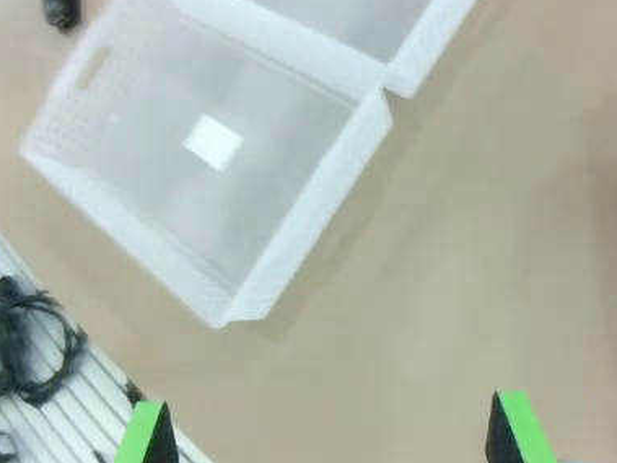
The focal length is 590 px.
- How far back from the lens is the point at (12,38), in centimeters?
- 69.6 cm or so.
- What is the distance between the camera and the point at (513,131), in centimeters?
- Depth: 42.7 cm.
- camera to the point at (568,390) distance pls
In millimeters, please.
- Its depth is about 374 mm.
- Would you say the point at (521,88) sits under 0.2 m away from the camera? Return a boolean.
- False
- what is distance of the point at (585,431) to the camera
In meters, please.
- I'd estimate 0.363 m.
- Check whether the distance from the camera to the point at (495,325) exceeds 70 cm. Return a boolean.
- False
